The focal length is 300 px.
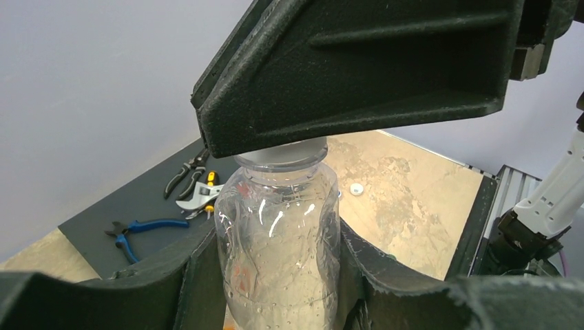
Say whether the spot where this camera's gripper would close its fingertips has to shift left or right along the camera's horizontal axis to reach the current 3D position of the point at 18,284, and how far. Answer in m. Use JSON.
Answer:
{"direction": "left", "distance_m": 0.023}

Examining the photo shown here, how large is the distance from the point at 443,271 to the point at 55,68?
0.798m

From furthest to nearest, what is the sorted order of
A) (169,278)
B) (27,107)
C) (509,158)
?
1. (509,158)
2. (27,107)
3. (169,278)

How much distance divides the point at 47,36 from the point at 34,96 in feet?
0.340

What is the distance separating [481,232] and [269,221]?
2.303ft

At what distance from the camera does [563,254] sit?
23.64 inches

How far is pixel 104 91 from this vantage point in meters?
0.578

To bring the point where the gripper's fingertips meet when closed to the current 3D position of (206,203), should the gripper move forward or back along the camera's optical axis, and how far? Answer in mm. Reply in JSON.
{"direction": "forward", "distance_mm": 446}

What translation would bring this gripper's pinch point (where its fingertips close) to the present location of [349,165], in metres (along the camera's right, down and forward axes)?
(0.148, -0.026, 0.634)

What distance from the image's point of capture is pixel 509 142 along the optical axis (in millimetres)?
750

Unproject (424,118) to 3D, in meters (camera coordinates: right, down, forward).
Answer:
(0.036, -0.013, 0.082)

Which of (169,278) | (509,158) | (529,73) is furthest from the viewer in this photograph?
(509,158)

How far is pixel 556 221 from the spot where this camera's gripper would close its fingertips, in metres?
0.514

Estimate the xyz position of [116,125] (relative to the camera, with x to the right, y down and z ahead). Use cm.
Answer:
(-38.0, -8.6, 62.4)

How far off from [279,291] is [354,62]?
74 millimetres

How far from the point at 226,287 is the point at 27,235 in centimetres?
69.9

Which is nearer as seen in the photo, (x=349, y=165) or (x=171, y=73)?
(x=171, y=73)

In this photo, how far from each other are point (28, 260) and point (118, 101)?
35.3 centimetres

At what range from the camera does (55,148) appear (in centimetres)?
55.5

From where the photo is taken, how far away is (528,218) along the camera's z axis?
48.6 cm

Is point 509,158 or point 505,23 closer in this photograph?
point 505,23

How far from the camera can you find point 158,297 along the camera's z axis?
0.058 m

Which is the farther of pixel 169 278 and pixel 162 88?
pixel 162 88

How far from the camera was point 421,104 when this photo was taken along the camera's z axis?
84mm

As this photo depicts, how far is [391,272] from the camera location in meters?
0.074

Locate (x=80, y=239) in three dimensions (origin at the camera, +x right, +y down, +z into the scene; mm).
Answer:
(-406, 139, 554)

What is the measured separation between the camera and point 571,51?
588 mm
